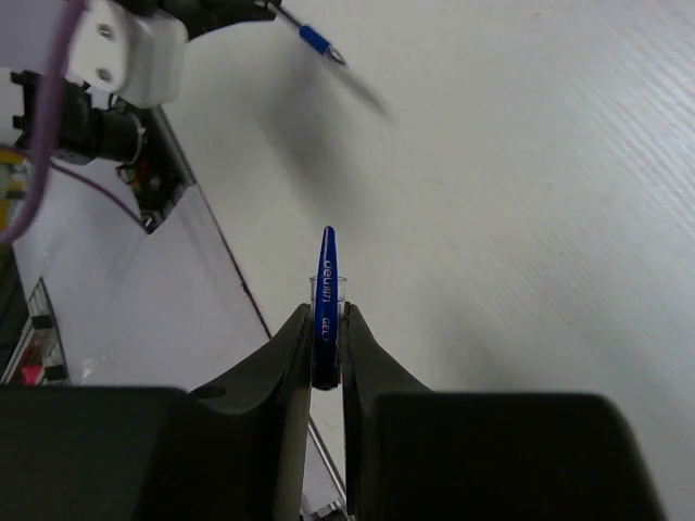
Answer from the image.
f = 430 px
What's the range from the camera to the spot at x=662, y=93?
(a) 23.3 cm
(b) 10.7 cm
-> (a)
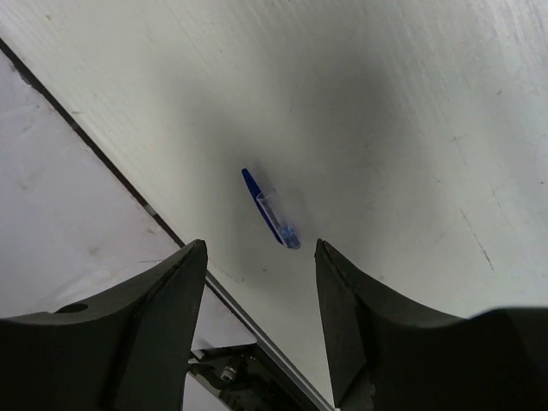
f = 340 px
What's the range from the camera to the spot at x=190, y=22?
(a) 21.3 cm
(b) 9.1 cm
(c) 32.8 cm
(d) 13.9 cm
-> (d)
